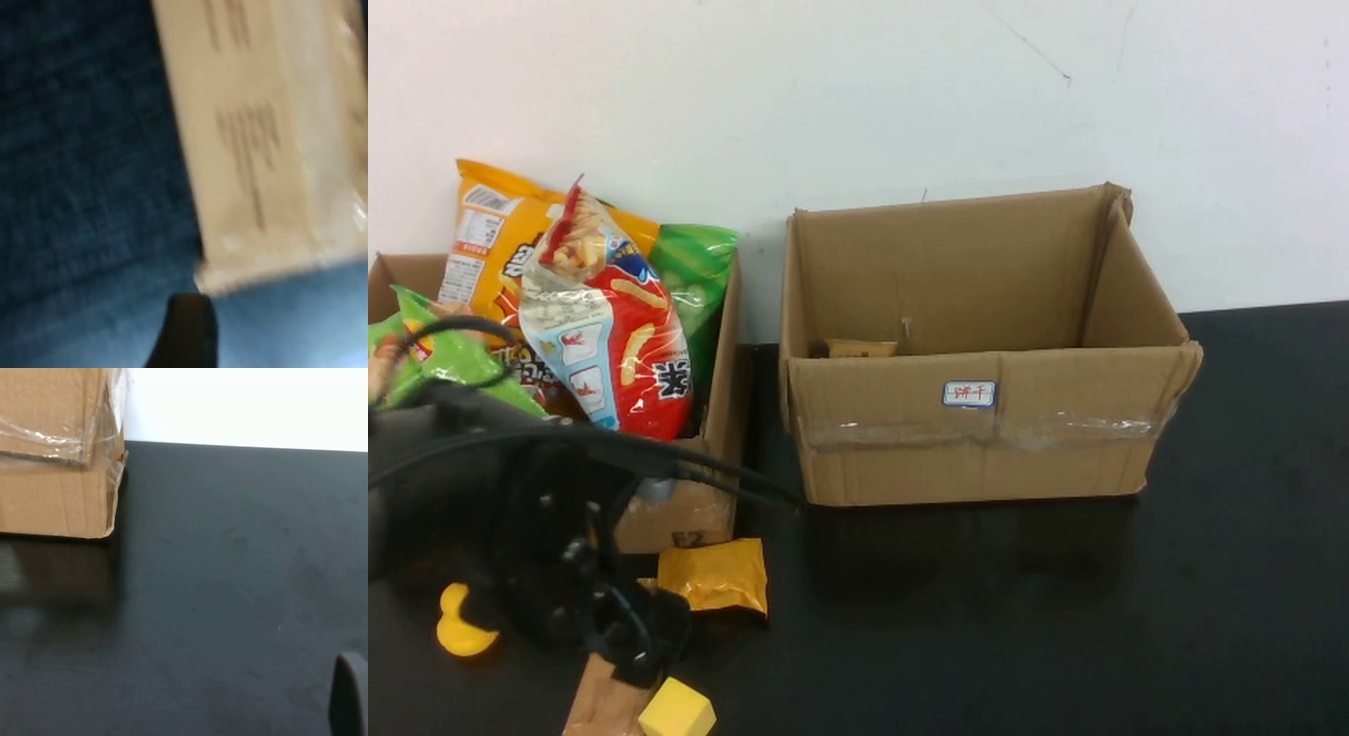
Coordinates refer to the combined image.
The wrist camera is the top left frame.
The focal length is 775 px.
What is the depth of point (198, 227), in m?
0.227
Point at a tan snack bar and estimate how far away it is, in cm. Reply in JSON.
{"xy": [263, 58], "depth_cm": 20.1}
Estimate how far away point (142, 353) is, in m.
0.238
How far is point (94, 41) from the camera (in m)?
0.219
